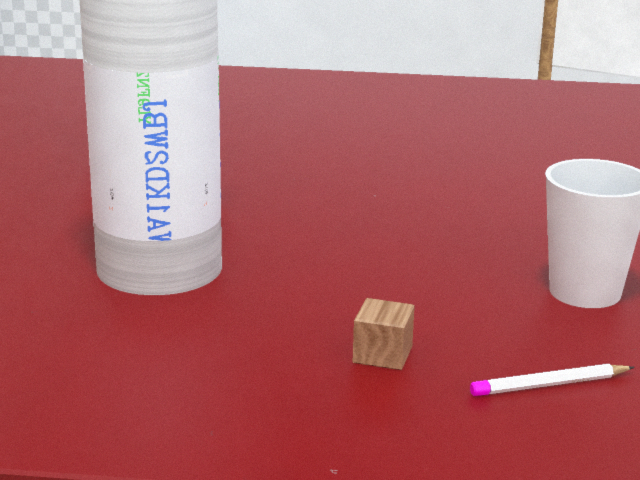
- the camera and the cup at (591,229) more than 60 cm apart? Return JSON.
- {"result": true}
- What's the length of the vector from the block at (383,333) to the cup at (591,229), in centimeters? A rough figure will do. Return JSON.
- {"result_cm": 16}
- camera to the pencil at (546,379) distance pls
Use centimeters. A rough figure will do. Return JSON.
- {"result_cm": 73}
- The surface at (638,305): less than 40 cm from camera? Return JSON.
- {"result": false}
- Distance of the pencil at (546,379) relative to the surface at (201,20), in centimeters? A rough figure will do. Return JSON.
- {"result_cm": 31}
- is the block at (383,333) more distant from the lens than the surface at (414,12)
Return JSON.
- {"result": false}
